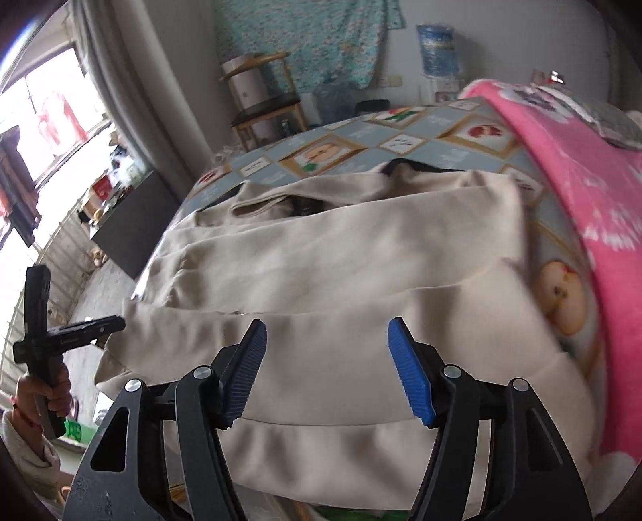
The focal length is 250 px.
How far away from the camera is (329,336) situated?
165 millimetres

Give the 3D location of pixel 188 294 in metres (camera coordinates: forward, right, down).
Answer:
(0.247, -0.158, 0.036)

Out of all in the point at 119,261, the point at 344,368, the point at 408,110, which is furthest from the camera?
the point at 119,261

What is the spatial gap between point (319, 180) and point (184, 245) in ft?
0.72

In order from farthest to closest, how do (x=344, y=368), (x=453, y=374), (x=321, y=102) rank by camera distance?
(x=321, y=102) → (x=344, y=368) → (x=453, y=374)

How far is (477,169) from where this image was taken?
0.25 meters

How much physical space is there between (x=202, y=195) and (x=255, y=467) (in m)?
0.47

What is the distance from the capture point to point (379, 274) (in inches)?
7.48

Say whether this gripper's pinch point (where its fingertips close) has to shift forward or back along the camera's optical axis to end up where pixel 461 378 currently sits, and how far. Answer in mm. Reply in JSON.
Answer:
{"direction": "back", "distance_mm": 62}

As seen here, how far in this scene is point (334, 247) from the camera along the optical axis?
23.4 cm

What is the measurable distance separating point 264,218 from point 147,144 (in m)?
1.37

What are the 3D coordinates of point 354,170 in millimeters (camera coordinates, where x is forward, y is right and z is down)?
(345, 39, -134)

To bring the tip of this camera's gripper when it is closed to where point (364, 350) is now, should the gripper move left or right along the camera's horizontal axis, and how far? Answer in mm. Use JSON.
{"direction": "right", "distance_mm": 24}

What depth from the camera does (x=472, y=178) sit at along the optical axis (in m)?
0.22

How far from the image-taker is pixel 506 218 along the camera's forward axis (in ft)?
0.56

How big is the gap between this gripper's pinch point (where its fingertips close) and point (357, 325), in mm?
41

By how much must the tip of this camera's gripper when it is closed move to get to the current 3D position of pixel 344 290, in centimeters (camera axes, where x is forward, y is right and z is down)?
(6.5, 1.2, -1.4)

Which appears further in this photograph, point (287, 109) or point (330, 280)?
point (287, 109)

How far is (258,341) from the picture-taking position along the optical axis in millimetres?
101

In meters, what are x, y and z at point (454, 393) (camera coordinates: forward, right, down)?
(0.062, 0.040, 0.041)

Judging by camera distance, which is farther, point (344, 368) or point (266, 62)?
point (266, 62)

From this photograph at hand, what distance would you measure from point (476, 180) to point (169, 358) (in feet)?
1.22

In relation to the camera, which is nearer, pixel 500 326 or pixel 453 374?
pixel 453 374

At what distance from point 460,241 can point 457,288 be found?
49 millimetres

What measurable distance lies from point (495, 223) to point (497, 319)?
0.09 metres

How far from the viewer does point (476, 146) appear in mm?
280

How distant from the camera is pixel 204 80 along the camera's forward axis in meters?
1.16
